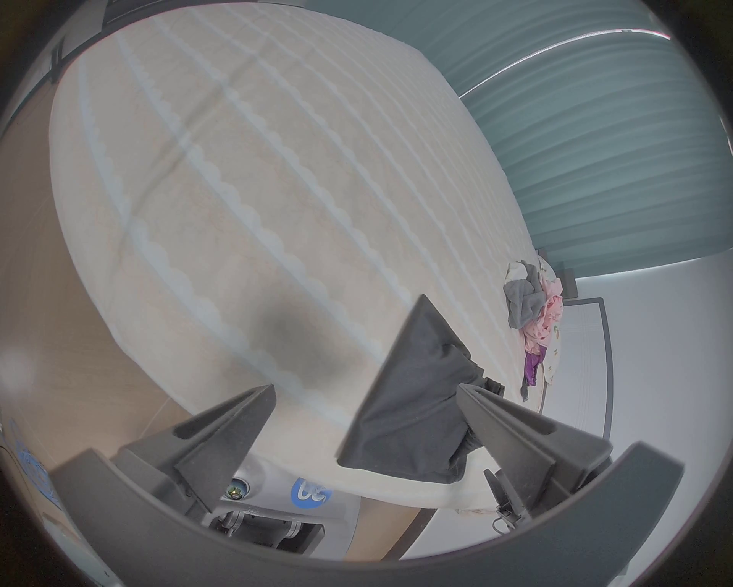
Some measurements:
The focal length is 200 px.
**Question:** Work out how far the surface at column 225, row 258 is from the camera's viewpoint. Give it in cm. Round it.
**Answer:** 13 cm from the camera.

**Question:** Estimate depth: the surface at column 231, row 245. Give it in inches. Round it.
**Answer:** I'd estimate 5 in.

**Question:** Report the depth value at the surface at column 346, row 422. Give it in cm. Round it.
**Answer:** I'd say 18 cm.

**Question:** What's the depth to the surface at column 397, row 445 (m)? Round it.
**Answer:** Around 0.19 m.

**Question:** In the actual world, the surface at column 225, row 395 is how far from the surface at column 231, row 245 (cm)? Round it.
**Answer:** Somewhere around 12 cm.

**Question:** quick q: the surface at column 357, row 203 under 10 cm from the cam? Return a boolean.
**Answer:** false

